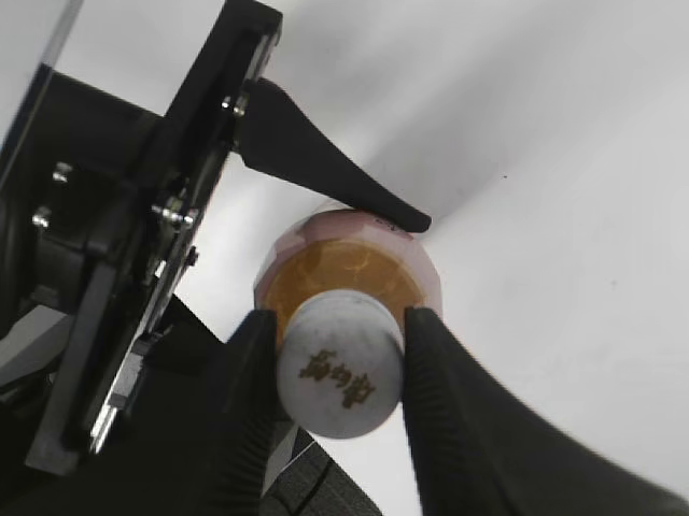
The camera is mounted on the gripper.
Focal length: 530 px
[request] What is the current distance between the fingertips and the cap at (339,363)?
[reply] about 0.8 centimetres
